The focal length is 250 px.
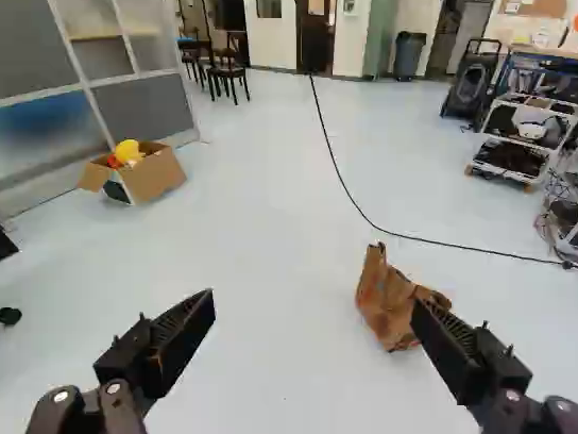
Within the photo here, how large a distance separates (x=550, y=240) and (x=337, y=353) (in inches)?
62.12

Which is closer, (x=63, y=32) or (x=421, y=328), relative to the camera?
(x=421, y=328)

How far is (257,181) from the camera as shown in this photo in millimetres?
2179

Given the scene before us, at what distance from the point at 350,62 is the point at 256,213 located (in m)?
5.610

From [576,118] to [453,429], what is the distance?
2135 millimetres

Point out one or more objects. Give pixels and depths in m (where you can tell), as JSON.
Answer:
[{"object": "floor", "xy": [282, 412], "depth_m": 0.820}, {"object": "grocery bag", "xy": [388, 304], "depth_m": 0.958}, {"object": "thin black cable", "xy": [430, 239]}]

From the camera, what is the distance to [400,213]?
1744 millimetres

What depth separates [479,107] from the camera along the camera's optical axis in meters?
3.289

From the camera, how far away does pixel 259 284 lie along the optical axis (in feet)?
4.197

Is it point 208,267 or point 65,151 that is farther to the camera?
point 65,151

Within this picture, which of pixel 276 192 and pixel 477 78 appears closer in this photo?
pixel 276 192

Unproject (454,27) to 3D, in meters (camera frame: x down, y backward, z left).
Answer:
(-4.263, -5.731, -3.714)

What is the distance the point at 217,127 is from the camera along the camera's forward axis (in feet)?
11.010

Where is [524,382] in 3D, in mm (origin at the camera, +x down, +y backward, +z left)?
(72, -94, -102)

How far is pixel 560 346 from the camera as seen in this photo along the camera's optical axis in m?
0.918

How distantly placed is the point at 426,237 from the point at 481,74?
3050 millimetres

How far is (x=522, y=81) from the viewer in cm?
318.0

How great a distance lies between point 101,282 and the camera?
4.355 ft
